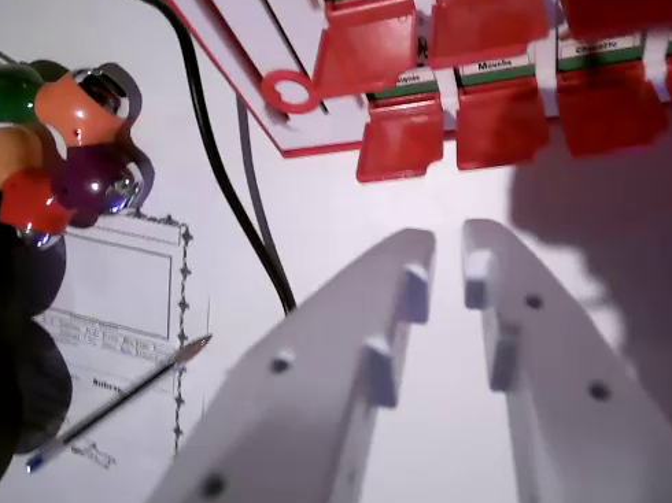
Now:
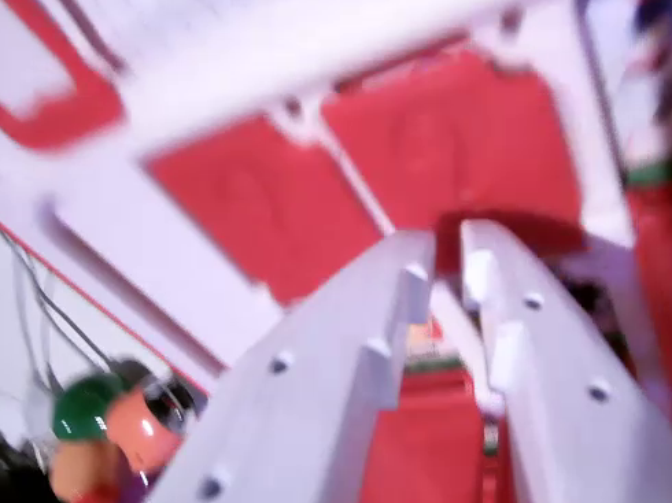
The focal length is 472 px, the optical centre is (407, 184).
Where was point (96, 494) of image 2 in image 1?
[28, 175]
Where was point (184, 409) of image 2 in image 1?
[121, 97]
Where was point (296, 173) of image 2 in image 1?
out of view
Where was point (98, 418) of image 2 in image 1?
[27, 103]
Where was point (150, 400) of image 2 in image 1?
[83, 85]
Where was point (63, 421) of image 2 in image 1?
out of view
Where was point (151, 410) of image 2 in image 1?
[86, 93]
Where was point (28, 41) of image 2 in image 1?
out of view
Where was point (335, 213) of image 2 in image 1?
out of view
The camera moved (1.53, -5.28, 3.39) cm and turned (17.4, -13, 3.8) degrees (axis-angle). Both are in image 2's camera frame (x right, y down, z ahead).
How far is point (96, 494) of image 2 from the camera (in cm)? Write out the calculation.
In image 1: (28, 175)
Lens distortion: small
Without the rotation = (28, 175) rotated by (-17.4, 13, -3.8) degrees = (172, 334)
Parallax in y = 334 - 494 = -160 px
Pixels from centre = 334 - 184 = 150 px
Depth = (focal length × move down - pixels from centre × move ahead) / parallax = (472 × (-5.28) - 150 × 3.39) / (-160) = (-2492.16 - 508.5) / (-160) = -3000.66 / (-160) = 18.8 cm
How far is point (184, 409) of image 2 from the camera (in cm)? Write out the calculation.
In image 1: (121, 97)
Lens distortion: small
Without the rotation = (121, 97) rotated by (-17.4, 13, -3.8) degrees = (253, 257)
Parallax in y = 257 - 409 = -152 px
Pixels from centre = 257 - 184 = 73 px
Depth = (focal length × move down - pixels from centre × move ahead) / parallax = (472 × (-5.28) - 73 × 3.39) / (-152) = (-2492.16 - 247.47) / (-152) = -2739.63 / (-152) = 18.0 cm
